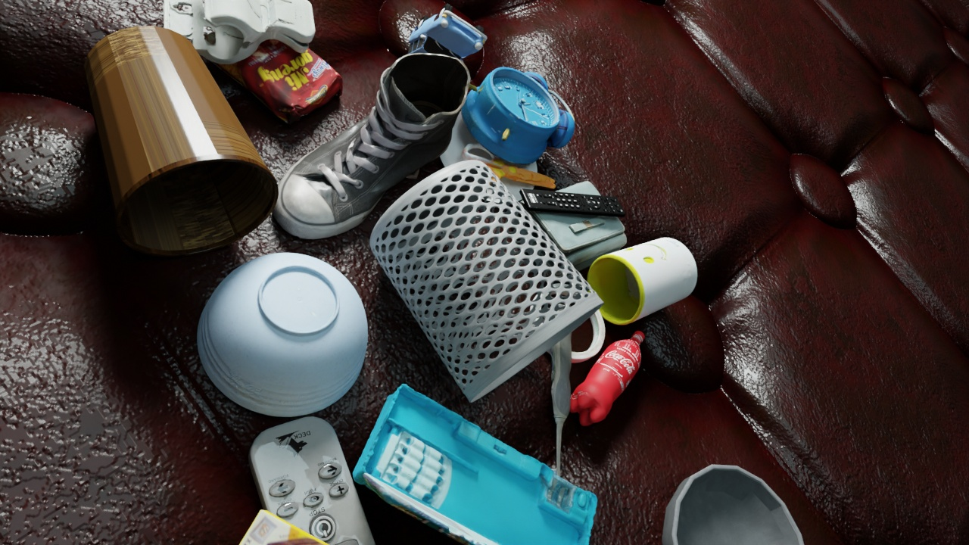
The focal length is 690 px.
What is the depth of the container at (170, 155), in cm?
61.3
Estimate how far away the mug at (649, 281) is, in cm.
81.7
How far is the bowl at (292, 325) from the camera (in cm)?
60.1
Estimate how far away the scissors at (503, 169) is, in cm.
83.5
